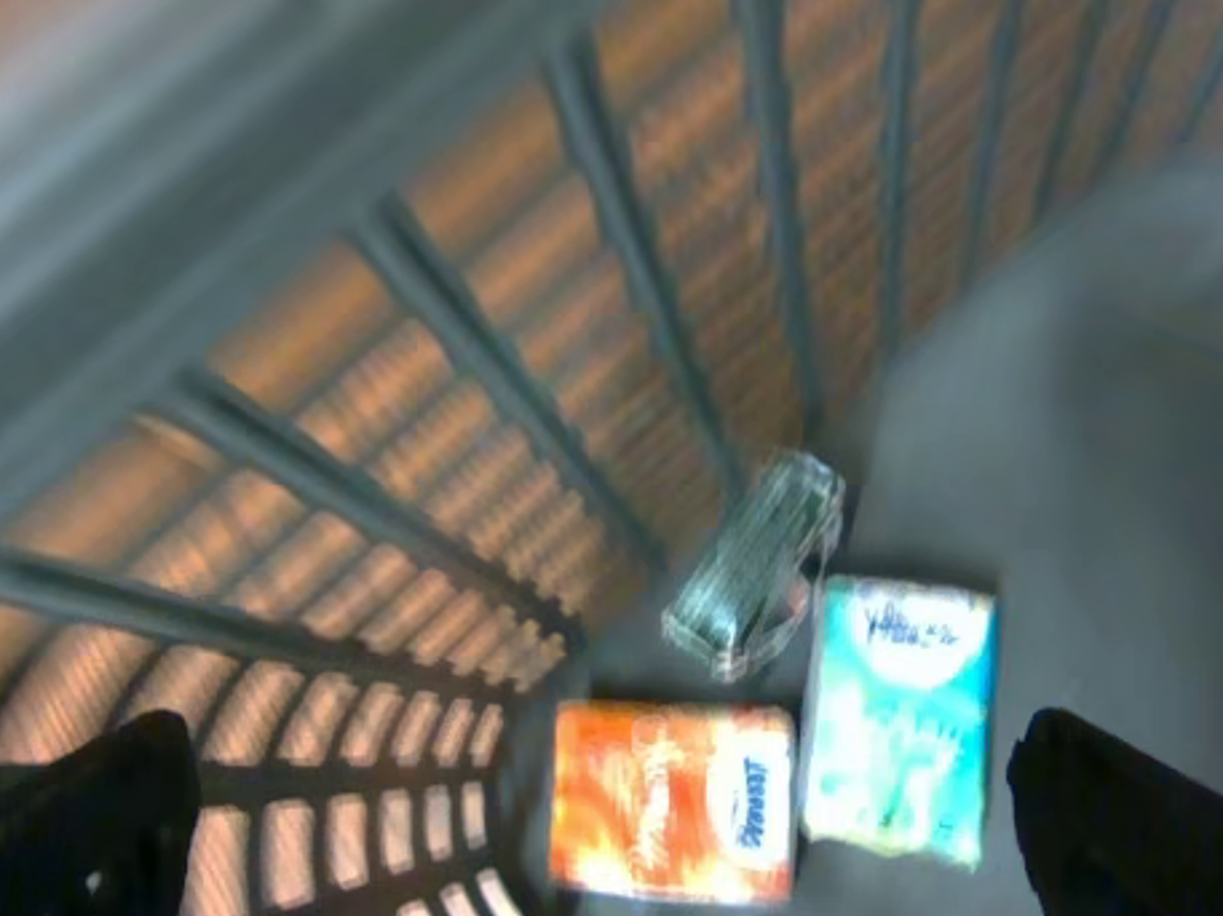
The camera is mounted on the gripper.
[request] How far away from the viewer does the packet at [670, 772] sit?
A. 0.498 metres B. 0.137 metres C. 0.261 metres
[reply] C
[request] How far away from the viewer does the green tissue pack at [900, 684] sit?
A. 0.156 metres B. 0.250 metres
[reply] B
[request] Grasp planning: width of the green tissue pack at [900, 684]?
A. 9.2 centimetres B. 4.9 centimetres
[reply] B
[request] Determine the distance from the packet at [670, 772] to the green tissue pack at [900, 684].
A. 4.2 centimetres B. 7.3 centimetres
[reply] B
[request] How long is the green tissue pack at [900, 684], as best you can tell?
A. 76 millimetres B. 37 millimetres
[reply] A
